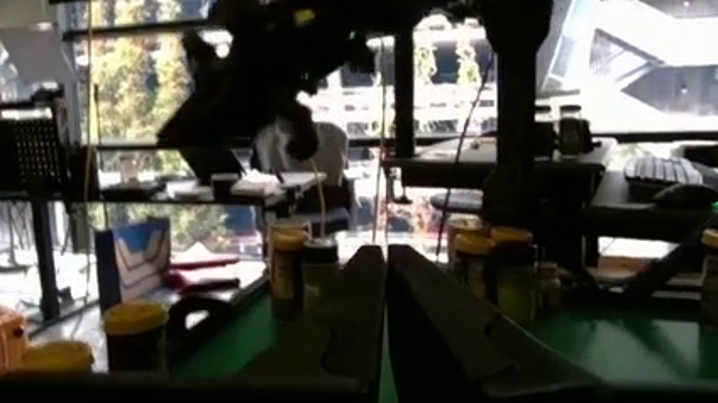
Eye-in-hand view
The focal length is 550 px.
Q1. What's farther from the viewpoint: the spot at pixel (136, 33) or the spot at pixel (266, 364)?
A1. The spot at pixel (136, 33).

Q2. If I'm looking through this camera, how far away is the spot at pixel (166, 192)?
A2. 2.20 m.

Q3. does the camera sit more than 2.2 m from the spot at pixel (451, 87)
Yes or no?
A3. Yes.

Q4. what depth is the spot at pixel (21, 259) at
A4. 3.44 m.

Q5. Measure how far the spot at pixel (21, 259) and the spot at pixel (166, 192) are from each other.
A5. 1.92 m.

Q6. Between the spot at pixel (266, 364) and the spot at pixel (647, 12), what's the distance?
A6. 3.54 m.

